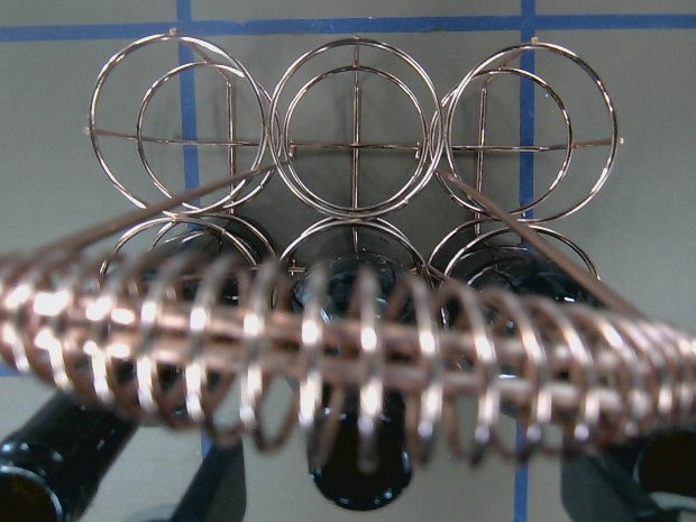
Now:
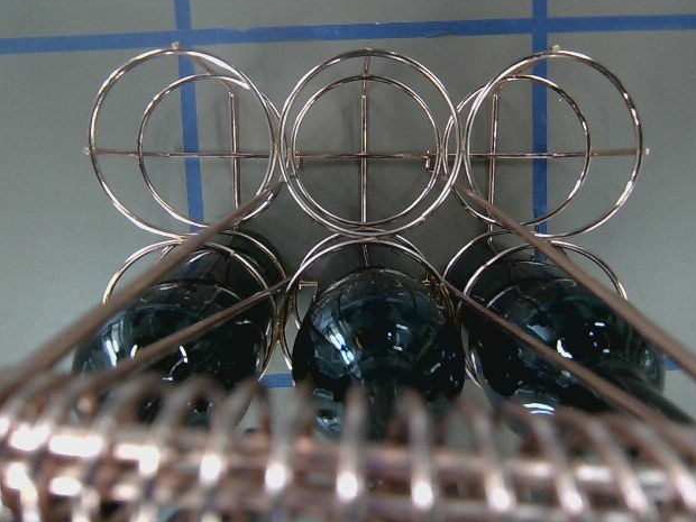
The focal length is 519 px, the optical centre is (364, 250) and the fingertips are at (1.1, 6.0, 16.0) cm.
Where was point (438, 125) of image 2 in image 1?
[424, 113]
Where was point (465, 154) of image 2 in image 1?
[447, 140]
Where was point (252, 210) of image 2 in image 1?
[244, 193]
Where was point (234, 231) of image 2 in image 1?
[228, 215]
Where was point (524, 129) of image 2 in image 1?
[512, 124]
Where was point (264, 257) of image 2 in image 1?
[256, 241]
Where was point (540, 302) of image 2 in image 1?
[513, 276]
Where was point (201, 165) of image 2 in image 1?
[199, 153]
